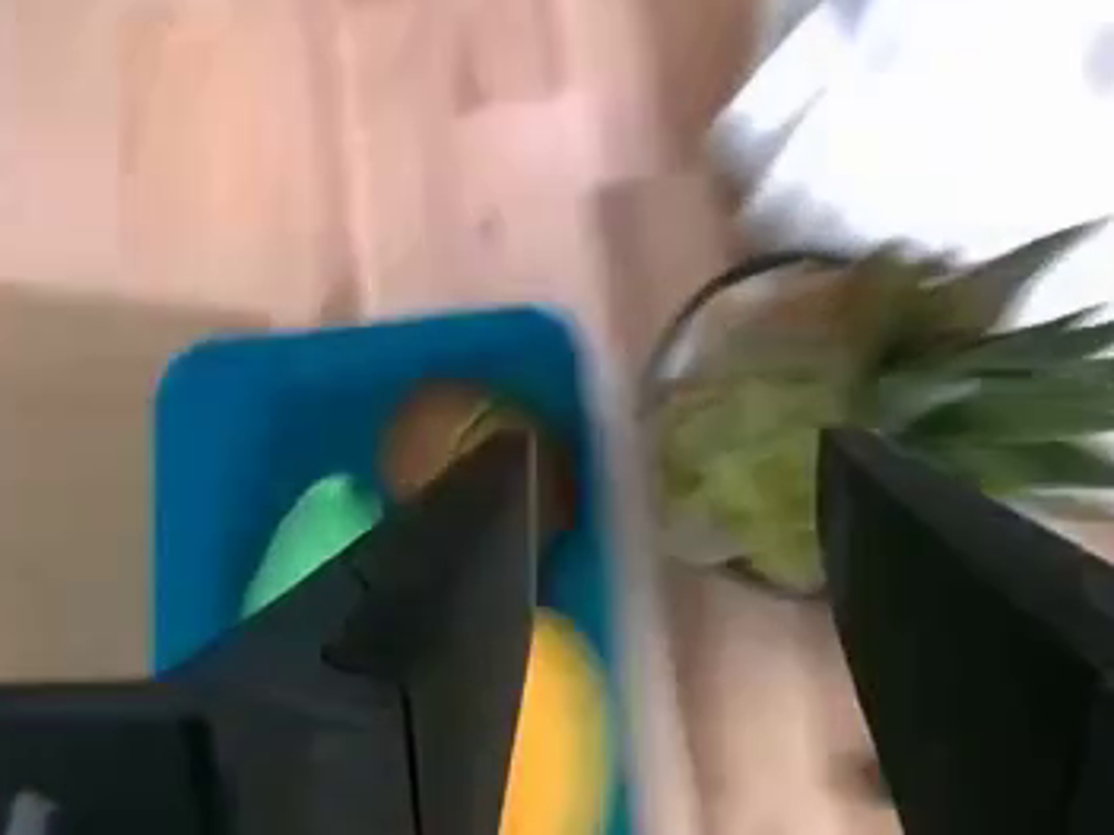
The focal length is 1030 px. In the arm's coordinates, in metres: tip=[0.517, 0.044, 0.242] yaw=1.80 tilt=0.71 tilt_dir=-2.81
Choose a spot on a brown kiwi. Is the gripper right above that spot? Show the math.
Brown kiwi: pixel (452, 414)
Where the gripper would land: (694, 597)
Error right in the image ≈ -0.071 m
Error up in the image ≈ 0.049 m
Image right, in the arm's axes = (cos(yaw), sin(yaw)) = (cos(1.80), sin(1.80)) = (-0.227, 0.974)
Image up, in the arm's axes = (-sin(yaw), cos(yaw)) = (-0.974, -0.227)
Move = error right · image right + error up · image up = -0.071 · (-0.227, 0.974) + 0.049 · (-0.974, -0.227) = (-0.032, -0.080) m
Goal = tip + move = (0.517, 0.044) + (-0.032, -0.080) = (0.485, -0.036) m
Distance to move = √((-0.032)² + (-0.080)²) = 0.086 m
Lined up (within 0.02 m)? 0.086 ≥ 0.02, so no
